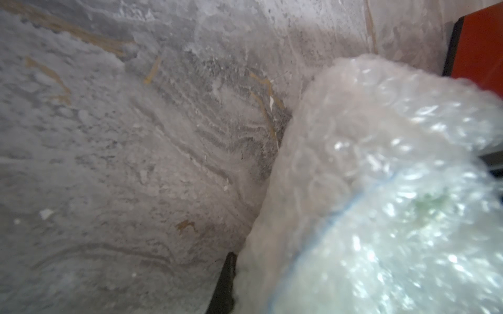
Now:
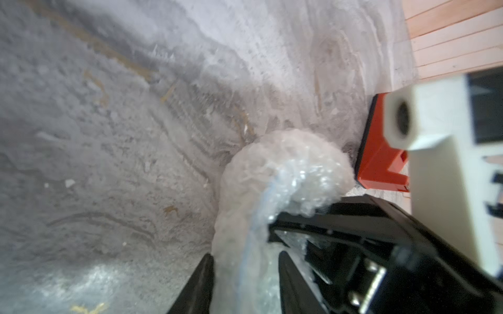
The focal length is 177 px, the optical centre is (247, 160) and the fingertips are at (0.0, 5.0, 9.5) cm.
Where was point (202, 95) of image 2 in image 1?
[202, 65]
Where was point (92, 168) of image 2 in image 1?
[71, 190]
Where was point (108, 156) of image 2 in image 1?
[88, 172]
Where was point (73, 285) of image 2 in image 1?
out of view
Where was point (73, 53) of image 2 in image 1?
[5, 35]
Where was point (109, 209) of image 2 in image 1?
[105, 238]
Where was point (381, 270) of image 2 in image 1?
out of view
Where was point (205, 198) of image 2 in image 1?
[228, 204]
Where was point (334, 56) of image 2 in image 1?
out of view
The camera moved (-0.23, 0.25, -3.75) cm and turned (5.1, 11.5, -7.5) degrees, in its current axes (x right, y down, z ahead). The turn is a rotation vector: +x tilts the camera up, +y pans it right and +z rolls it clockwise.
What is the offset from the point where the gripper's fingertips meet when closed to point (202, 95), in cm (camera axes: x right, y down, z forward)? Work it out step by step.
Same point in image 1: (202, 65)
Lens distortion: small
With the camera's turn undone = (202, 65) rotated by (-5.1, -11.5, 7.5) degrees = (177, 72)
Shift in x = 177 - 202 = -25 px
Pixels from centre = 177 - 247 = -70 px
Depth = (focal length * move right - pixels from centre * move ahead) / shift = (177 * (-0.23) - (-70) * (-3.75)) / (-25) = (-40.71 - 262.5) / (-25) = -303.21 / (-25) = 12.1 cm
Right of the camera ~ -3.1 cm
Down from the camera ~ -4.2 cm
Offset = (right, down, depth) - fingertips = (-3.1, -4.2, 12.1) - (0.0, 5.0, 9.5) = (-3.1, -9.2, 2.6) cm
Would the fingertips close on that exact spot? no
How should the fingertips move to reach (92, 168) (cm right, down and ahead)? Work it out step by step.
Same point in image 1: (71, 190)
Lens distortion: small
With the camera's turn undone = (71, 190) rotated by (-5.1, -11.5, 7.5) degrees = (-28, 184)
Shift in x = -28 - 92 = -120 px
Pixels from centre = -28 - 247 = -275 px
Depth = (focal length * move right - pixels from centre * move ahead) / shift = (177 * (-0.23) - (-275) * (-3.75)) / (-120) = (-40.71 - 1031.25) / (-120) = -1071.96 / (-120) = 8.9 cm
Right of the camera = (x - centre x) * depth / focal length = (92 - 247) * 8.9 / 177 = -7.8 cm
Down from the camera = (y - centre y) * depth / focal length = (168 - 160) * 8.9 / 177 = 0.4 cm
Offset = (right, down, depth) - fingertips = (-7.8, 0.4, 8.9) - (0.0, 5.0, 9.5) = (-7.8, -4.6, -0.6) cm
Would the fingertips close on that exact spot? no
